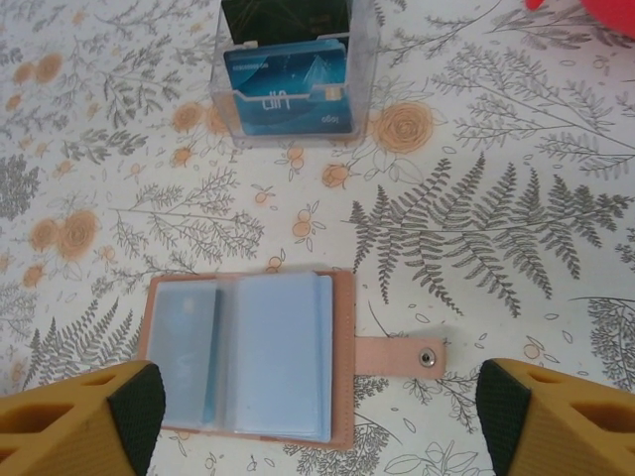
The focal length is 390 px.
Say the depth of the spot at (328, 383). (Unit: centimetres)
22.7
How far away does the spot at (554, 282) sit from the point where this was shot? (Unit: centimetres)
21.3
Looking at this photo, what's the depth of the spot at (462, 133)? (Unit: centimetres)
25.3
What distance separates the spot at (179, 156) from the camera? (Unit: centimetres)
32.9
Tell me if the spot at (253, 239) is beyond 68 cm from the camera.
No
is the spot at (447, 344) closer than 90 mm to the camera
No
